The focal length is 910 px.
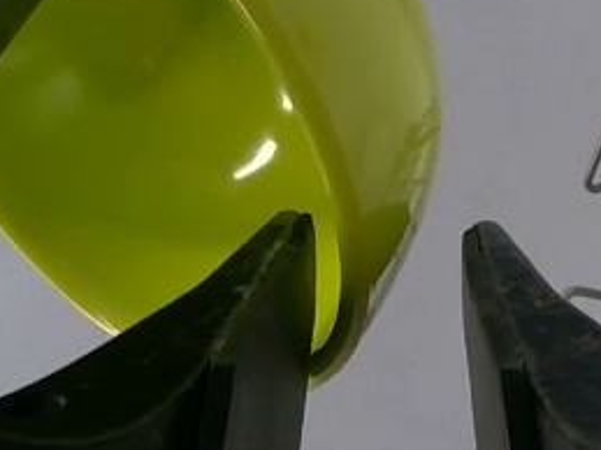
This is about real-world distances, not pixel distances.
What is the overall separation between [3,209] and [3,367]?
0.707 metres

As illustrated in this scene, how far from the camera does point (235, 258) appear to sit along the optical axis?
12.1 centimetres

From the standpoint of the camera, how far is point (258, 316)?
103 mm

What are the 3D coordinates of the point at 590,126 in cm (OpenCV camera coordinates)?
(20.5, -6.9, 62.0)

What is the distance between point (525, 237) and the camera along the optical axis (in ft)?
2.313

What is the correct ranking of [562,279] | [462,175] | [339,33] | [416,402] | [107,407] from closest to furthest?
[107,407]
[339,33]
[462,175]
[562,279]
[416,402]

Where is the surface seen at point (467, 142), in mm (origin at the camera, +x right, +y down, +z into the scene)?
(120, -59, 645)

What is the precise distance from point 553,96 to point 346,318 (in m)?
0.512

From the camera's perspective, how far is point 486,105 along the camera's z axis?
24.44 inches

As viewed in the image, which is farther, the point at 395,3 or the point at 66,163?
the point at 66,163

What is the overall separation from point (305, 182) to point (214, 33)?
3.6cm

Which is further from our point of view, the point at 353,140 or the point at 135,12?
the point at 135,12

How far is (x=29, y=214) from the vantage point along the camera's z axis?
191 mm

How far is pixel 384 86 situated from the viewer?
0.410 feet

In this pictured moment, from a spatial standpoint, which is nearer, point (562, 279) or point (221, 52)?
point (221, 52)

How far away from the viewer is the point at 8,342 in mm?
832

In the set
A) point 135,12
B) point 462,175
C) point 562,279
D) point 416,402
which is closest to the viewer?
point 135,12

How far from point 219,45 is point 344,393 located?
718mm

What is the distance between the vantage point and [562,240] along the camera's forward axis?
0.700 metres

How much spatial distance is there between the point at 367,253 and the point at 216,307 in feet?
0.095

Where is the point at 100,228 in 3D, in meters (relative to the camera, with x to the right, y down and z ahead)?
(-0.040, 0.000, 0.193)

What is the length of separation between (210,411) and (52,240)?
121mm

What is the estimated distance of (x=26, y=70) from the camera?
0.189 meters
